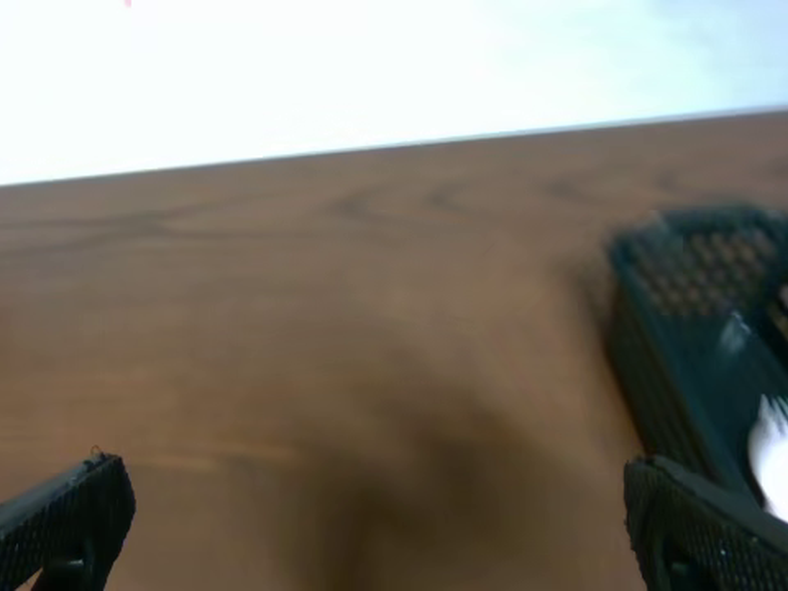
Operator: Is the black basket at (752, 314) within a radius of 0.2 meters around the gripper fingertips?
Robot: No
